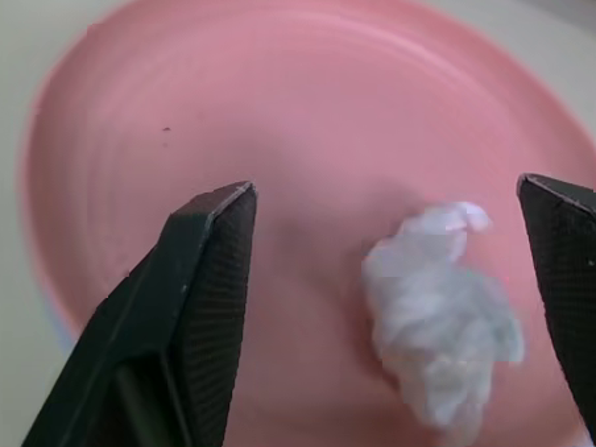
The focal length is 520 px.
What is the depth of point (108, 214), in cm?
14.8
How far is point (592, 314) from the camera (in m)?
0.073
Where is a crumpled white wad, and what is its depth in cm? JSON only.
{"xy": [442, 325], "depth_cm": 15.1}
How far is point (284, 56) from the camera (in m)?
0.227
